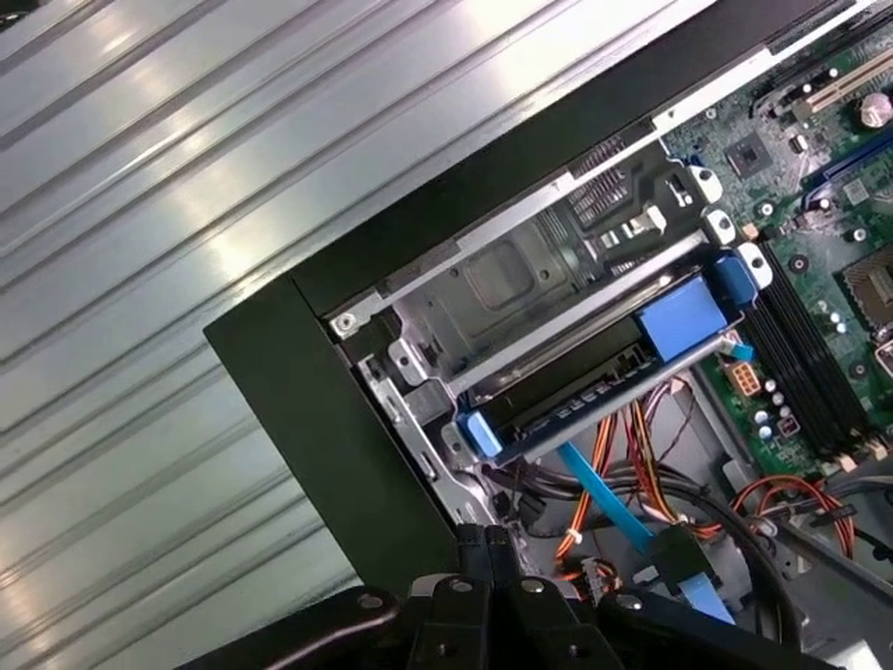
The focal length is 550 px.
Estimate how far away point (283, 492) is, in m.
0.363
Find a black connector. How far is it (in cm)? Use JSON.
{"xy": [677, 554], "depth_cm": 15.2}
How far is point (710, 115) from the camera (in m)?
0.325
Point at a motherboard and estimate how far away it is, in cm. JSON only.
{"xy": [796, 145], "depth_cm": 32.5}
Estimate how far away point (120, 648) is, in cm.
36.9
